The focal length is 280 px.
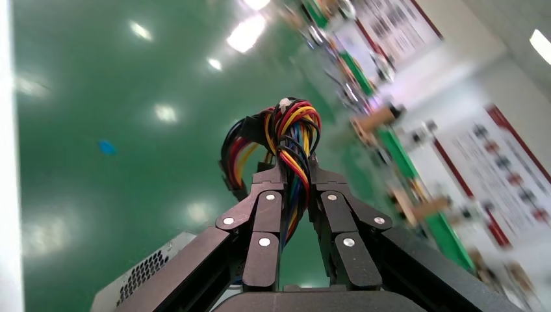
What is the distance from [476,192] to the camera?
4.93 meters

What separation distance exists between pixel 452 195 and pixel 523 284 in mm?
1748

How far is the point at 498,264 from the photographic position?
4988 mm

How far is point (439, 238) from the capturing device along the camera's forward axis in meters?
4.43

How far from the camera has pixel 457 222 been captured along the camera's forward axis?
5066mm

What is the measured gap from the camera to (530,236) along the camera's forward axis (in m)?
4.75

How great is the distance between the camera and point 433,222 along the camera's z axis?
4.45 m

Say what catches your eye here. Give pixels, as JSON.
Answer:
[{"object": "grey case", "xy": [143, 279]}]

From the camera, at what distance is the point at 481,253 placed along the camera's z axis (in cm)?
506.5

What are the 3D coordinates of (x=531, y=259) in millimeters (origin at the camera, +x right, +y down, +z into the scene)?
(4340, 1706, 4792)

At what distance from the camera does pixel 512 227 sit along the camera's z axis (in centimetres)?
482.5

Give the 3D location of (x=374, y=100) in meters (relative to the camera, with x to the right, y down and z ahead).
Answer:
(1.757, -1.060, 5.115)
